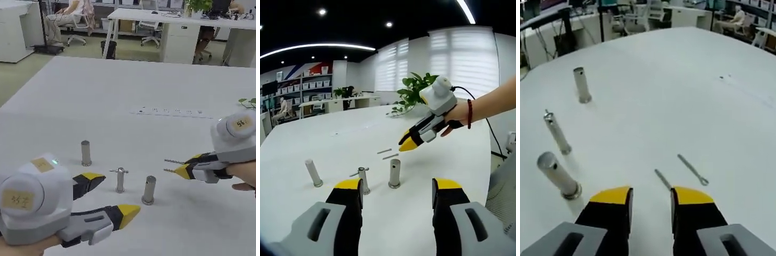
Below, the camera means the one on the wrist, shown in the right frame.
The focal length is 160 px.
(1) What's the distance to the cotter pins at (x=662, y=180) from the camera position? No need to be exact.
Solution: 18 cm
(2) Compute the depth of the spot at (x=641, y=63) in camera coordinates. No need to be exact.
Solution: 41 cm
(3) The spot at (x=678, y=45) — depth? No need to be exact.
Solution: 54 cm
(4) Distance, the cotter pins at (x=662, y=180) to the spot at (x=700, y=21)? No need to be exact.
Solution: 391 cm
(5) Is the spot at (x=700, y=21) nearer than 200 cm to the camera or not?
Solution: Nope
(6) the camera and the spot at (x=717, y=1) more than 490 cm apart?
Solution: Nope
